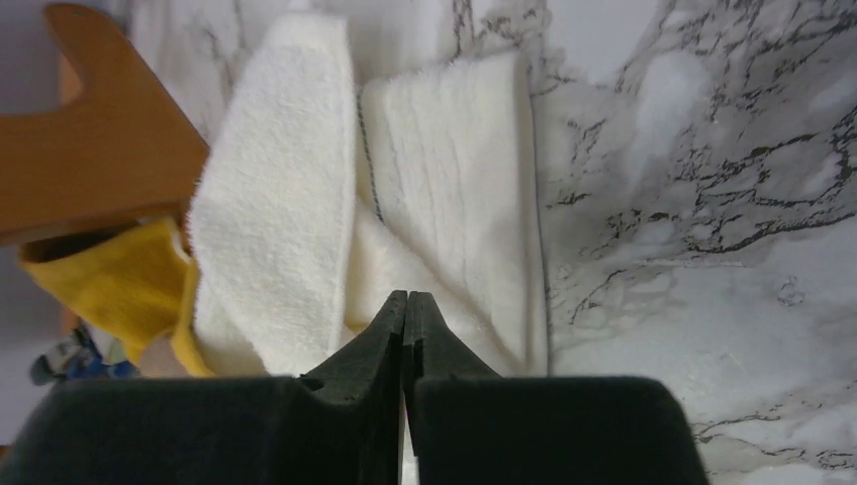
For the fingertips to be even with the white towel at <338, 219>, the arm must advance 1.9 in.
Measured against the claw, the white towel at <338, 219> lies left.
